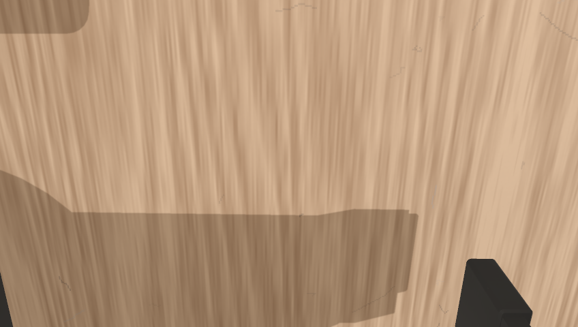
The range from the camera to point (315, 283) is 146 millimetres.
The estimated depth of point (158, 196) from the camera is 134 millimetres.
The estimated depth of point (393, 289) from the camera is 147 millimetres.
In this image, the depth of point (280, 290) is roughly 147 millimetres.
